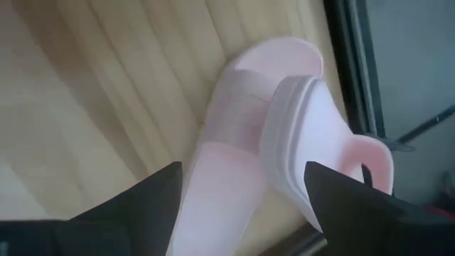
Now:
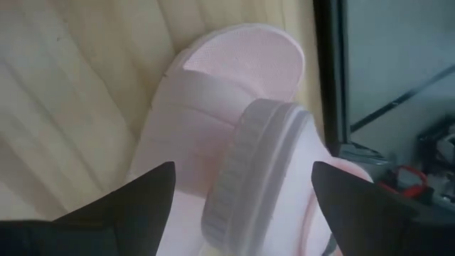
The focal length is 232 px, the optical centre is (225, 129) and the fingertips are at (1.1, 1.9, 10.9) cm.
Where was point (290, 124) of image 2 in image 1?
[308, 86]
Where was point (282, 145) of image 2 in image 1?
[303, 100]
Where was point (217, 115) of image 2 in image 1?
[261, 98]
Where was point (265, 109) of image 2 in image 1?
[291, 81]
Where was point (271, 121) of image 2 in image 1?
[296, 87]
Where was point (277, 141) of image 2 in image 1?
[300, 98]
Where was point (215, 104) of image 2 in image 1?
[259, 91]
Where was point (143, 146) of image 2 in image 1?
[207, 128]
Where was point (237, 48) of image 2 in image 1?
[270, 54]
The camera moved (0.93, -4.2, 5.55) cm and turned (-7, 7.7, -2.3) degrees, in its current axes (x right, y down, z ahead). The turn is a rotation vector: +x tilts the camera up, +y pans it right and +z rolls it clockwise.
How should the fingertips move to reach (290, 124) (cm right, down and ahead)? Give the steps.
Match in image 1: (308, 86)
Lens distortion: small
Corrected for the turn = (308, 86) rotated by (7, -7.7, 2.3) degrees = (278, 61)
Disparity in y = 61 - 124 = -63 px
Pixels from centre = 61 - 129 = -68 px
Depth = (focal length * move down - pixels from centre * move ahead) / disparity = (232 * (-4.2) - (-68) * 5.55) / (-63) = (-974.4 - (-377.4)) / (-63) = -597 / (-63) = 9.5 cm
Right of the camera = (x - centre x) * depth / focal length = (290 - 225) * 9.5 / 232 = 2.7 cm
Down from the camera = (y - centre y) * depth / focal length = (124 - 129) * 9.5 / 232 = -0.2 cm
From the fingertips = (right, down, depth) - fingertips = (2.7, -0.2, 9.5) - (1.1, 1.9, 10.9) = (1.6, -2.1, -1.4) cm
Would the fingertips close on that exact spot? no
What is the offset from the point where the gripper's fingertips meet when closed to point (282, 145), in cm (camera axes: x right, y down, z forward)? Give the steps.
Match in image 1: (303, 100)
Lens distortion: small
Corrected for the turn = (303, 100) rotated by (7, -7.7, 2.3) degrees = (273, 75)
Disparity in y = 75 - 145 = -70 px
Pixels from centre = 75 - 129 = -54 px
Depth = (focal length * move down - pixels from centre * move ahead) / disparity = (232 * (-4.2) - (-54) * 5.55) / (-70) = (-974.4 - (-299.7)) / (-70) = -674.7 / (-70) = 9.6 cm
Right of the camera = (x - centre x) * depth / focal length = (282 - 225) * 9.6 / 232 = 2.4 cm
Down from the camera = (y - centre y) * depth / focal length = (145 - 129) * 9.6 / 232 = 0.7 cm
From the fingertips = (right, down, depth) - fingertips = (2.4, 0.7, 9.6) - (1.1, 1.9, 10.9) = (1.3, -1.2, -1.3) cm
Would the fingertips close on that exact spot? maybe
